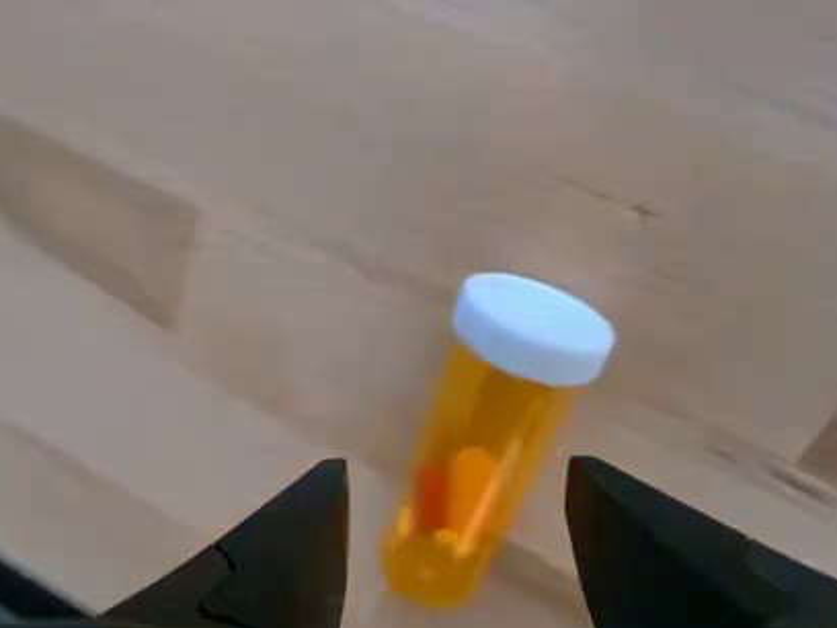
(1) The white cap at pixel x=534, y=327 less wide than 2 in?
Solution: yes
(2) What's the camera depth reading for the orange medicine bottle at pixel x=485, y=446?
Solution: approx. 4.9 in
